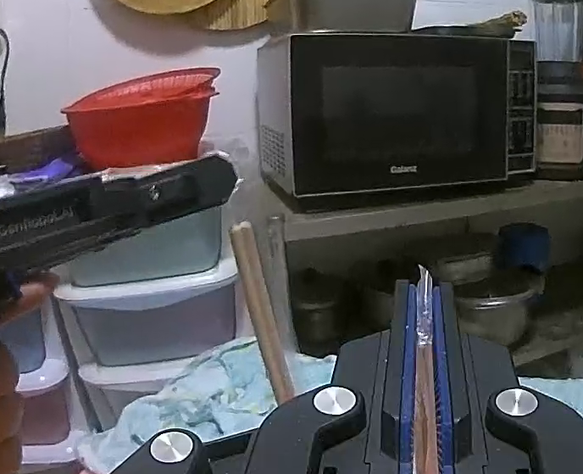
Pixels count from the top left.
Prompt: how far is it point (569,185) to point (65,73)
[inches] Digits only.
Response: 42.6

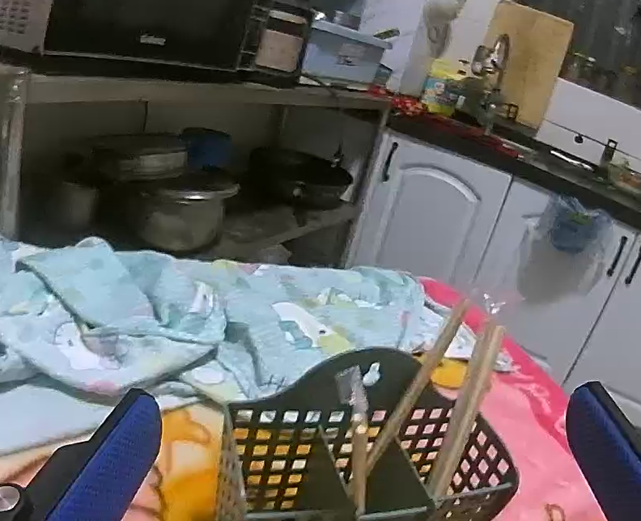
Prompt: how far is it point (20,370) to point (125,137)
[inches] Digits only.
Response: 28.5

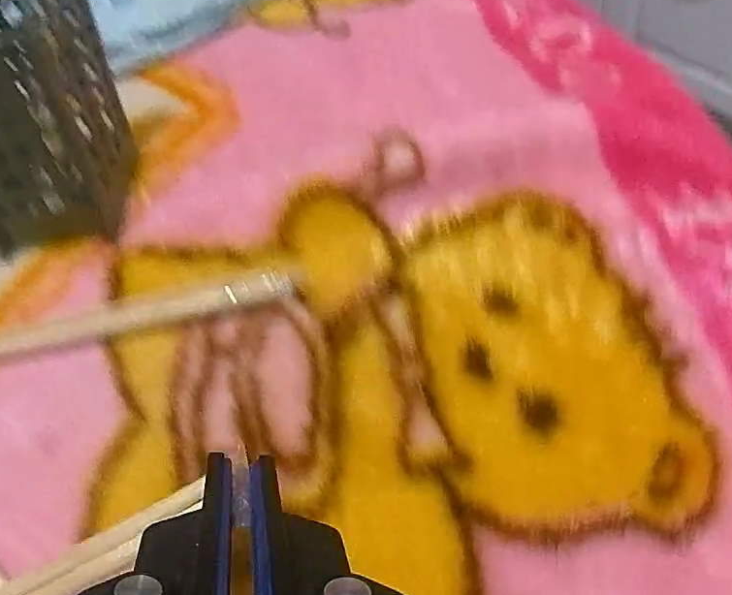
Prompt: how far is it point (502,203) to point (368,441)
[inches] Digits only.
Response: 4.8

